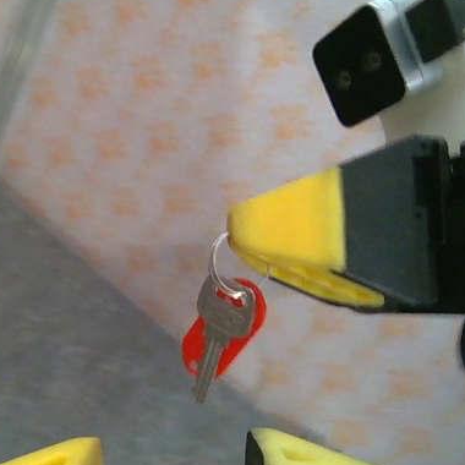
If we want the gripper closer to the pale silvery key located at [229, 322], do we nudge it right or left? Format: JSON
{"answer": "right"}
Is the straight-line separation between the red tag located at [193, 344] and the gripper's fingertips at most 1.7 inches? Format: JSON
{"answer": false}
